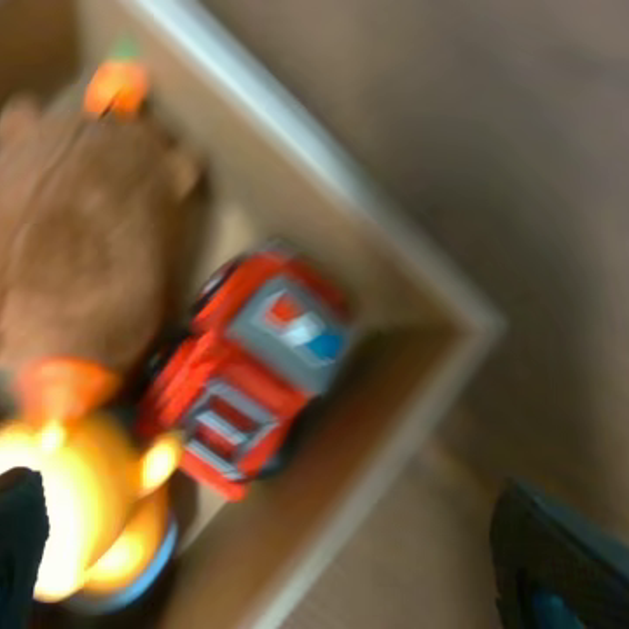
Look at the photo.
Which of the two gets the smaller horizontal pixel coordinate, the red toy truck or the brown plush toy? the brown plush toy
If the brown plush toy got shoved toward the red toy truck, would it move to the right from the camera's view? yes
